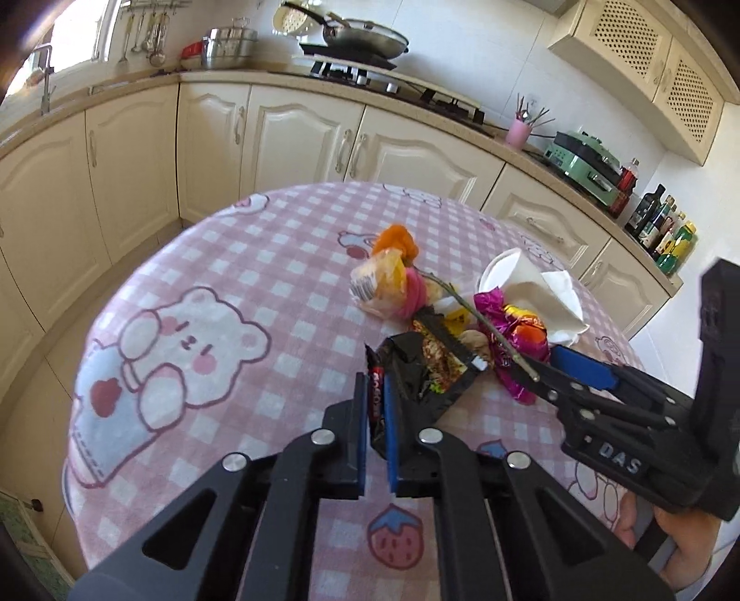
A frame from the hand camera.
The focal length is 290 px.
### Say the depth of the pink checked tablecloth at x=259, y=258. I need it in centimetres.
18.5 cm

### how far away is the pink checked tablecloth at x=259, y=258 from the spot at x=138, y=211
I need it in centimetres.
118.3 cm

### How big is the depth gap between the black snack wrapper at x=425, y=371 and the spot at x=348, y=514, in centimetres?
4.8 cm

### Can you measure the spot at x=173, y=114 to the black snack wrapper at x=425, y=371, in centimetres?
131.6 cm

